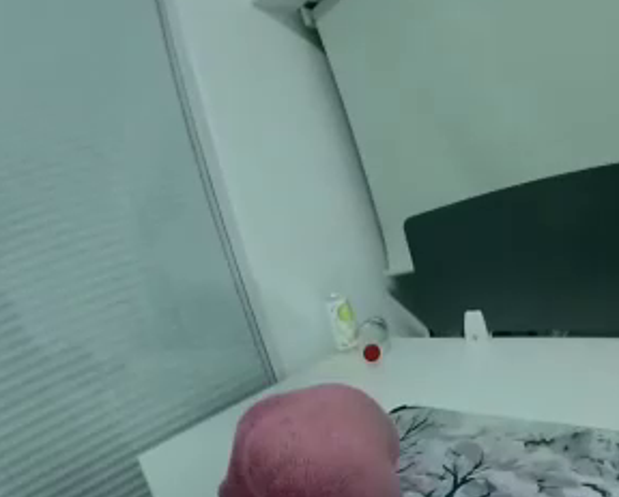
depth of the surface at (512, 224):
48.4 centimetres
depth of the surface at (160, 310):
61.3 centimetres
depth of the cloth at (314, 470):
8.7 centimetres
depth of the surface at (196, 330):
64.1 centimetres
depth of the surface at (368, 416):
10.7 centimetres
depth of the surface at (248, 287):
71.0 centimetres
